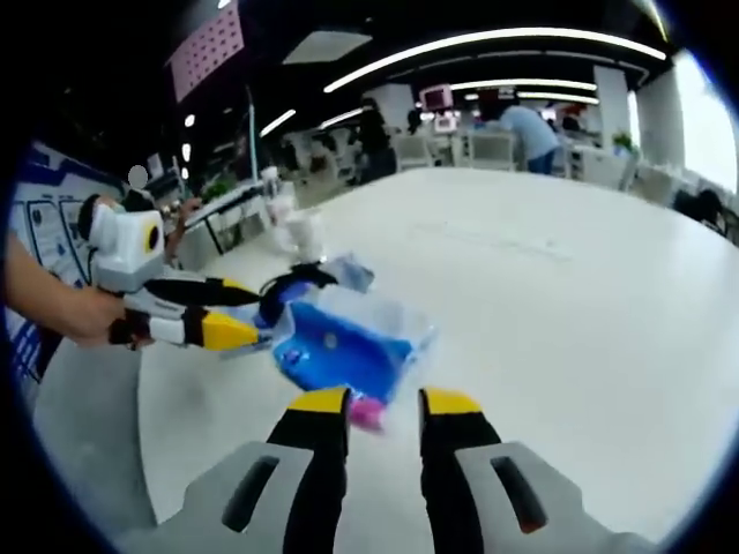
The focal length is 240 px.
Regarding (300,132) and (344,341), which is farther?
(300,132)

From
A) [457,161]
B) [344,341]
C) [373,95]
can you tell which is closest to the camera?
[344,341]

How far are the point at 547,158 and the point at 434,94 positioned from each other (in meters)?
1.879

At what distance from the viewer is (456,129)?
9.393ft

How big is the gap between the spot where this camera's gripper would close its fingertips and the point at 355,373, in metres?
0.070

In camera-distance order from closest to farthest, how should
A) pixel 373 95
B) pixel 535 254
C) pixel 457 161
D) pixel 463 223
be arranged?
pixel 535 254
pixel 463 223
pixel 457 161
pixel 373 95

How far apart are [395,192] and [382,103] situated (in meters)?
5.017

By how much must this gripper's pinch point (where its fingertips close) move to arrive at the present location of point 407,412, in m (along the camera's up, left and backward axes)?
(-0.044, -0.008, -0.037)

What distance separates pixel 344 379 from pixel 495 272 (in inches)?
8.57

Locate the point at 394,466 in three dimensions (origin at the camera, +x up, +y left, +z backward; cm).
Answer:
(-12.5, -0.9, -12.9)

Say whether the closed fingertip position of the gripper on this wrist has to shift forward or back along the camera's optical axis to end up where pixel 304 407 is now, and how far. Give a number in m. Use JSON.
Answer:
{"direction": "back", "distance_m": 0.048}

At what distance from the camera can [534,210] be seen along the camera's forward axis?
16.70 inches

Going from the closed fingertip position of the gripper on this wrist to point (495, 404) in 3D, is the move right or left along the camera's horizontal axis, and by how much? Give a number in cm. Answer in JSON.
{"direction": "right", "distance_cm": 7.4}

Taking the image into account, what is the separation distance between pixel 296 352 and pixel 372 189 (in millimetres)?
707

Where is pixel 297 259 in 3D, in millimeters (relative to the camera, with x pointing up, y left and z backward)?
(41, 156, -438)

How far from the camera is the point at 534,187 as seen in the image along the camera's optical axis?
562 millimetres

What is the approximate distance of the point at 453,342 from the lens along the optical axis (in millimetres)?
212

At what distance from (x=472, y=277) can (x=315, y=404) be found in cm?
24.9

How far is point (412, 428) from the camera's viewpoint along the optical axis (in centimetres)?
15.2

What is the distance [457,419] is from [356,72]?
5540 mm

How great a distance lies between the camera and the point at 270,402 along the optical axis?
189 millimetres

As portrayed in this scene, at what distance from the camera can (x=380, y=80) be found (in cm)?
395.3

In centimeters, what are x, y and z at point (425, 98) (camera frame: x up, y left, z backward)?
(264.7, -64.5, -278.6)

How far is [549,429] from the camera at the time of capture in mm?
118

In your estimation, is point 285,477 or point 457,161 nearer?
point 285,477

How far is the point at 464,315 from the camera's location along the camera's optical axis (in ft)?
0.776

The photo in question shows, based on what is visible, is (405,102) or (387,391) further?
(405,102)
